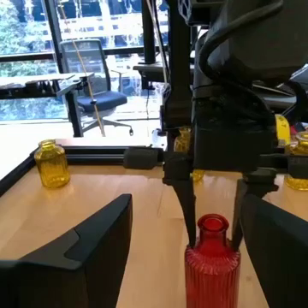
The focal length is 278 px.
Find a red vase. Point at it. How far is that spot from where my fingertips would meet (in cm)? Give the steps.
Where the fingertips would meet: pixel (185, 205), depth: about 11.0 cm
Red vase: pixel (213, 262), depth: about 27.1 cm
Forward = object depth - fingertip depth = 27.1 - 11.0 = 16.1 cm
Right of the fingertips: about 4.2 cm
Down from the fingertips: about 8.4 cm
Distance = sqrt(forward^2 + right^2 + down^2) = sqrt(16.1^2 + 4.2^2 + 8.4^2) = 18.6 cm
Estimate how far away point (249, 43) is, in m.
0.18
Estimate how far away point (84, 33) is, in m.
3.07
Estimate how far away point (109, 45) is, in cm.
311.6
